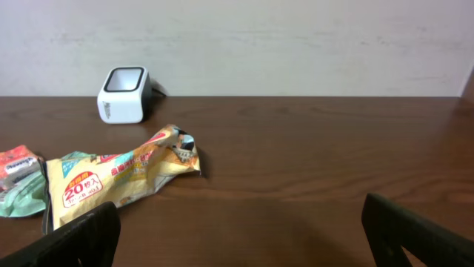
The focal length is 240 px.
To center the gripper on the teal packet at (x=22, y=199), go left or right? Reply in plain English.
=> For the teal packet at (x=22, y=199), it's left.
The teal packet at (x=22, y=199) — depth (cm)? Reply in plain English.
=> It's about 28.3 cm away.
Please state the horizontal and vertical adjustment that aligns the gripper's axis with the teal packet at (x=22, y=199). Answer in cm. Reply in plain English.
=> It's 25.3 cm left and 11.8 cm down in the gripper's frame.
